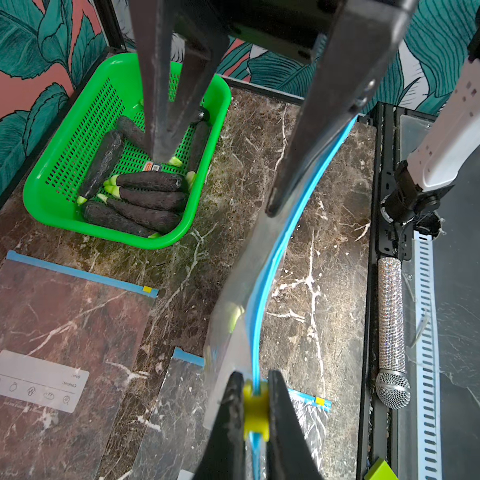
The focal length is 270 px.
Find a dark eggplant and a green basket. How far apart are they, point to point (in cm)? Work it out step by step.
Dark eggplant: at (98, 214), depth ≈ 47.8 cm
Green basket: at (111, 95), depth ≈ 57.1 cm
Difference in the image plane ≈ 24.3 cm
Depth difference = 57.1 − 47.8 = 9.3 cm
Straight-line distance = √(difference in the image plane² + depth difference²) = √(24.3² + 9.3²) = 26.0 cm
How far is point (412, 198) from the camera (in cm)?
47.6
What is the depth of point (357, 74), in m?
0.09
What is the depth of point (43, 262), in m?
0.47
